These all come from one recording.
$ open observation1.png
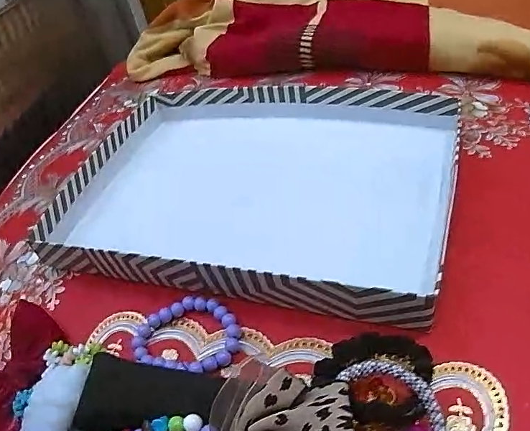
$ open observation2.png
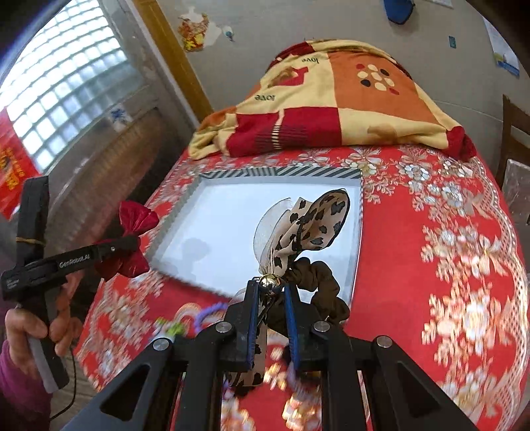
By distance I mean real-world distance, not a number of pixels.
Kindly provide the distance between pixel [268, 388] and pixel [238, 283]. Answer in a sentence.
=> In the real scene, pixel [268, 388] and pixel [238, 283] are separated by 14.3cm, point to point.
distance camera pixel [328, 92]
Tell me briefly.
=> The z-distance from the camera to pixel [328, 92] is 38.7cm.
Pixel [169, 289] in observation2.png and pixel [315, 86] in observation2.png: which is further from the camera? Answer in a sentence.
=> Given pixel [169, 289] in observation2.png and pixel [315, 86] in observation2.png, the farther one from the lens is pixel [315, 86] in observation2.png.
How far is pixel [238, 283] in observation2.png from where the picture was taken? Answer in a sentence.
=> In camera coordinates, pixel [238, 283] in observation2.png has a depth of 26.9cm.
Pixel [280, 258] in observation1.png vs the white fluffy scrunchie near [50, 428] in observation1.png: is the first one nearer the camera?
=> No.
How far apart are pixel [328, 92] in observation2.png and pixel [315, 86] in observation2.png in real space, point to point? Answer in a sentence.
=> Measured in 3D, the distance from pixel [328, 92] in observation2.png to pixel [315, 86] in observation2.png is 3.9cm.
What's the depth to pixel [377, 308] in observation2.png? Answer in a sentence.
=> Seen from the camera, pixel [377, 308] in observation2.png lies at a depth of 19.6cm.
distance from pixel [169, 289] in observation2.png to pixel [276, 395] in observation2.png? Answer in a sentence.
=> A string stretched from pixel [169, 289] in observation2.png to pixel [276, 395] in observation2.png would measure 23.3cm.
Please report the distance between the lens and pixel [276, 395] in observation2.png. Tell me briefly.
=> Pixel [276, 395] in observation2.png lies at roughly 17.2cm from the camera.
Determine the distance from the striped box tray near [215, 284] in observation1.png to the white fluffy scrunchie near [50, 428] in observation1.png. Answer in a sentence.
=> The striped box tray near [215, 284] in observation1.png and the white fluffy scrunchie near [50, 428] in observation1.png sit about 13.7cm from each other.
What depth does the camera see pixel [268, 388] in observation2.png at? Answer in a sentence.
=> In camera coordinates, pixel [268, 388] in observation2.png has a depth of 18.0cm.
